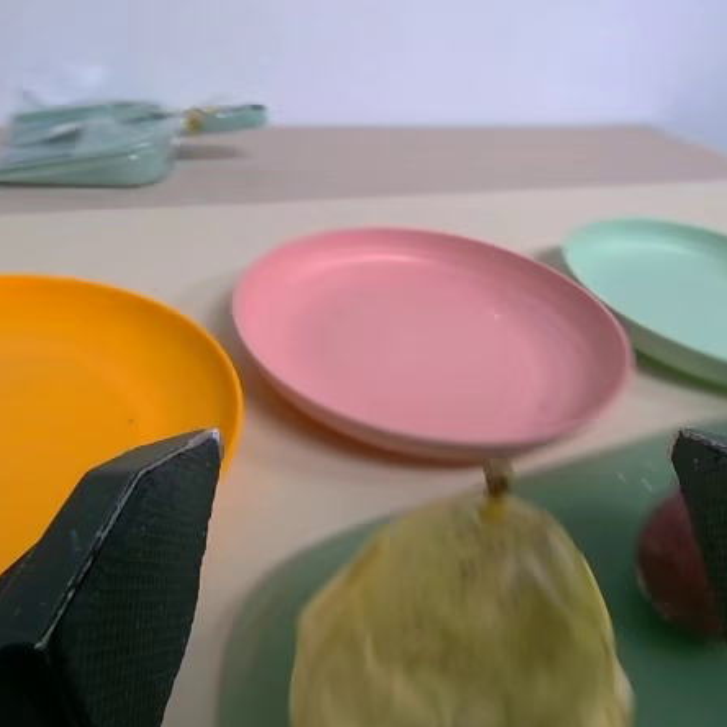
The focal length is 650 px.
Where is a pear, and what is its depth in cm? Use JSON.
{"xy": [459, 647], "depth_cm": 11.3}
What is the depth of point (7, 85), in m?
0.507
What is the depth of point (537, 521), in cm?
12.4
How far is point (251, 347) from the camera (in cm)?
27.4
